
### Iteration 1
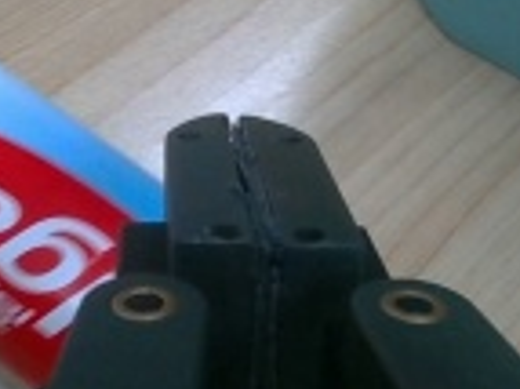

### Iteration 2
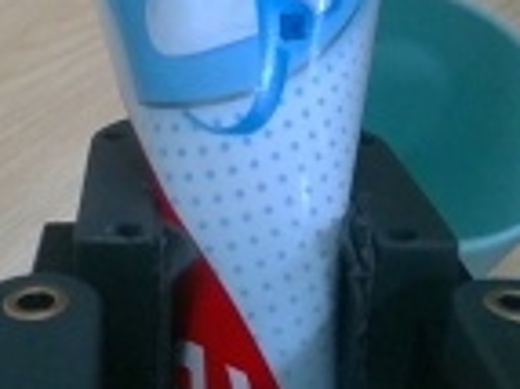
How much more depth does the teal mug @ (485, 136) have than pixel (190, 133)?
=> 149 mm
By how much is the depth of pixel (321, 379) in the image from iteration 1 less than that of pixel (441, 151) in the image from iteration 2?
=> 158 mm
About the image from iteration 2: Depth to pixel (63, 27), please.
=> 328 mm
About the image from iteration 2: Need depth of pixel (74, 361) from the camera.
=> 66 mm
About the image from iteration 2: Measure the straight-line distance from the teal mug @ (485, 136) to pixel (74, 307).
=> 181 mm
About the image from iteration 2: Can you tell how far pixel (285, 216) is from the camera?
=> 86 mm
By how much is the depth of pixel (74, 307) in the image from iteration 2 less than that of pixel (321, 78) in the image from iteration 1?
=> 97 mm
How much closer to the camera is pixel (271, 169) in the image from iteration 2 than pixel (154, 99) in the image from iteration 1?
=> 75 mm
